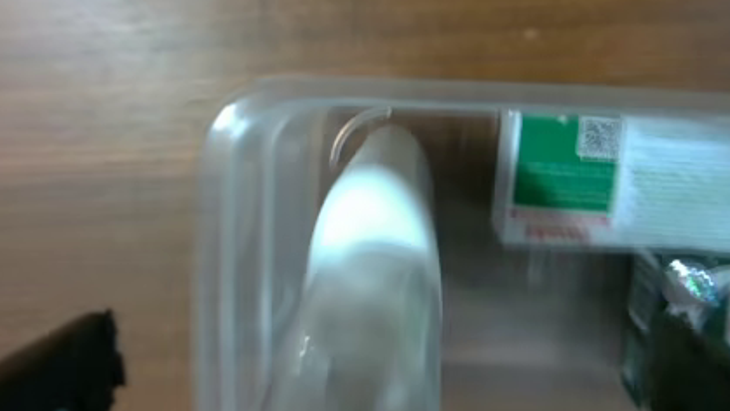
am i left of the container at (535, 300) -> Yes
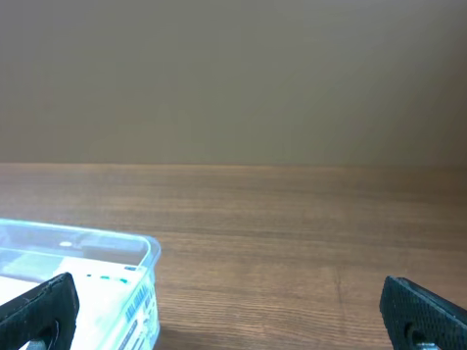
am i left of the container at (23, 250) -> No
